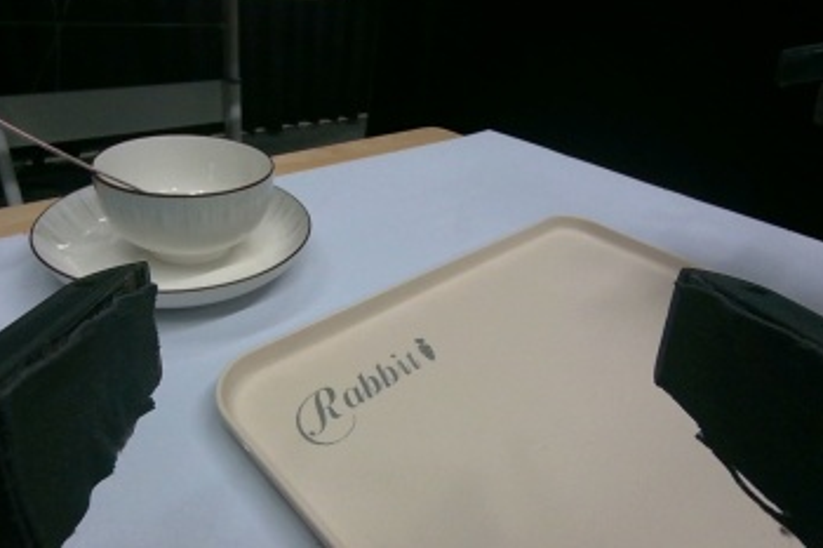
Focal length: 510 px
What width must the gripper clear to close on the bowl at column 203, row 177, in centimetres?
10.0 cm
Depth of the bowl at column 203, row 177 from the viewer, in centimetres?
37.9 cm
